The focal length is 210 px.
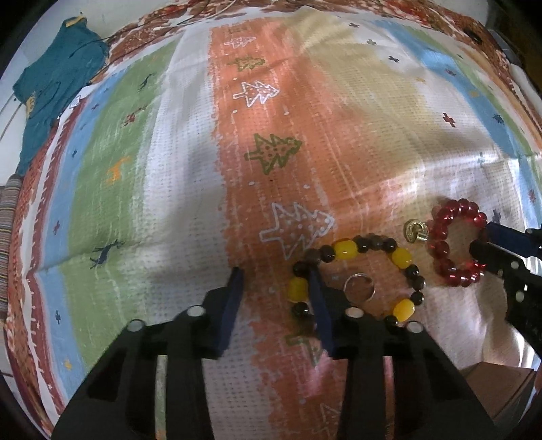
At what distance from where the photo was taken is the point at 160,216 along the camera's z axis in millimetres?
129

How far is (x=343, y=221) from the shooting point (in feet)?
0.378

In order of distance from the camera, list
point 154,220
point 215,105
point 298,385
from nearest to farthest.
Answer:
point 298,385, point 154,220, point 215,105

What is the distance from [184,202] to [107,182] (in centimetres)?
10.0

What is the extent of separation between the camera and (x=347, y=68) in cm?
16.8

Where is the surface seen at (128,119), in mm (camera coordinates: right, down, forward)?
(-168, -119, 174)

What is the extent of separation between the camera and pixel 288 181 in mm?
131

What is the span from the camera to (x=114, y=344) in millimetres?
50

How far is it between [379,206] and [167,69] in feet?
0.994

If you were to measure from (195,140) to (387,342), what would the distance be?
0.179 meters

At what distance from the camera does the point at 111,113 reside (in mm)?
188

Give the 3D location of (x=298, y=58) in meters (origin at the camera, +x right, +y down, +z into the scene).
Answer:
(0.027, -0.186, 0.179)

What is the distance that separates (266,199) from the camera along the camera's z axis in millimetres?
124

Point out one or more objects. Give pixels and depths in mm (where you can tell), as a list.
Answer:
- yellow-and-dark bracelet [401, 257]
- thin ring [359, 287]
- small gold charm [416, 231]: 116 mm
- teal garment [57, 85]
- patterned cloth [271, 102]: 158 mm

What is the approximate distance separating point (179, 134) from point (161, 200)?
6.3 cm

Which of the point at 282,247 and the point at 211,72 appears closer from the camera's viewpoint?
the point at 282,247

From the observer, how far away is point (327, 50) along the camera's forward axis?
18.4cm

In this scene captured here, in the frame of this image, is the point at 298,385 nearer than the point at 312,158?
Yes
